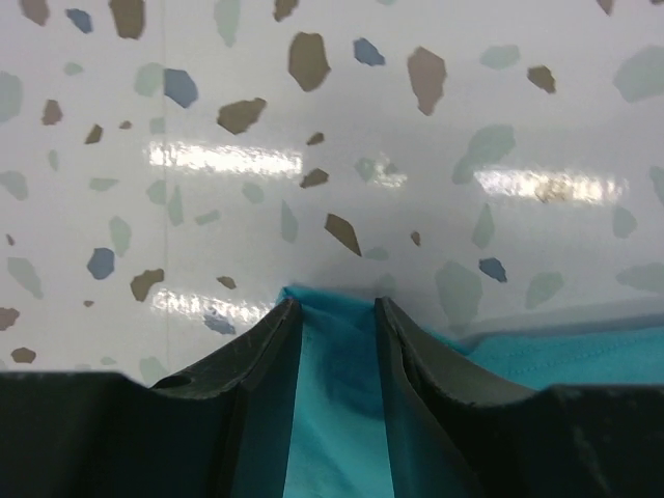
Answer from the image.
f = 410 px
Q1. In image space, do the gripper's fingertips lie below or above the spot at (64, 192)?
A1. below

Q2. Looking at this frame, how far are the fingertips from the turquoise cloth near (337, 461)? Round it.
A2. 7 centimeters

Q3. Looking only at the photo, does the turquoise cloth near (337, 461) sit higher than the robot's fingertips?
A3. no

